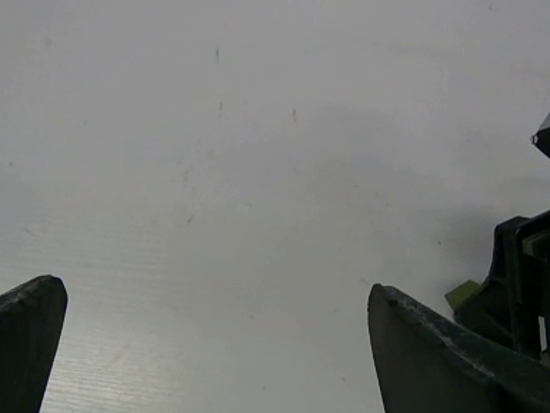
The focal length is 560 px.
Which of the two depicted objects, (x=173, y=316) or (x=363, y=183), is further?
(x=363, y=183)

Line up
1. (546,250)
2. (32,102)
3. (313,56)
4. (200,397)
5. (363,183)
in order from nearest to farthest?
1. (546,250)
2. (200,397)
3. (32,102)
4. (363,183)
5. (313,56)

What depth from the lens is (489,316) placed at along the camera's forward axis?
0.392 m

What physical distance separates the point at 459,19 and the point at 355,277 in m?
0.301

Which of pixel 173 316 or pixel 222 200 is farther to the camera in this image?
pixel 222 200

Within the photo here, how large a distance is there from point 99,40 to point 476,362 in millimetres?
445

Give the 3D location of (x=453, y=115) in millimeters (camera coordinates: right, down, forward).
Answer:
(161, -82, 523)

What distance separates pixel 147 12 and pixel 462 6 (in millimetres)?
313

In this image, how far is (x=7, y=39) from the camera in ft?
1.461

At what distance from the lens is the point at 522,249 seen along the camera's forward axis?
1.125 ft

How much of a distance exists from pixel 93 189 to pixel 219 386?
0.171 metres

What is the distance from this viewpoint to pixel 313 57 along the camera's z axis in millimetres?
511

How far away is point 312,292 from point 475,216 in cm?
16.3

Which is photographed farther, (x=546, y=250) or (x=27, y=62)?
(x=27, y=62)

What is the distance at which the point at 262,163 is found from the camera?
17.97 inches

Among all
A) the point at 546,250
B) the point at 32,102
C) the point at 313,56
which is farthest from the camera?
the point at 313,56

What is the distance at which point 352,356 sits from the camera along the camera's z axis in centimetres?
41.2

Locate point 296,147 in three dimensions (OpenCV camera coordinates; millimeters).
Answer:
(17, -48, 470)

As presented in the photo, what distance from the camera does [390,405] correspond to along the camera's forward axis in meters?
0.127

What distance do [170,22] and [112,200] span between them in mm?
176

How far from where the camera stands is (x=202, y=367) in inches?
15.06

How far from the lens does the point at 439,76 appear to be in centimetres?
53.8

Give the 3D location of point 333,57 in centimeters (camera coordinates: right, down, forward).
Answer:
(5.2, -13.4, 51.7)
